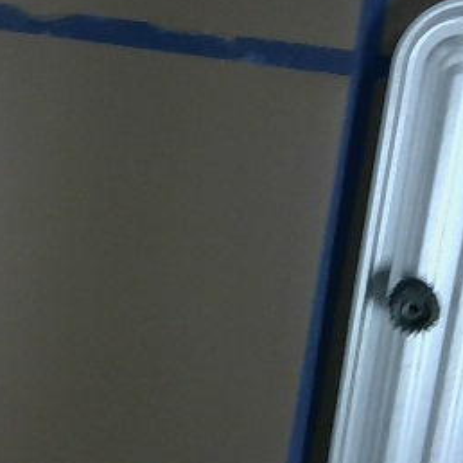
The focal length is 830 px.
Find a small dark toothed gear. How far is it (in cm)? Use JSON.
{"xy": [413, 305], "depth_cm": 33.7}
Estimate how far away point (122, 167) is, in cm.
32.0
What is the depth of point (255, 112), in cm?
31.7
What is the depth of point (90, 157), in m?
0.318
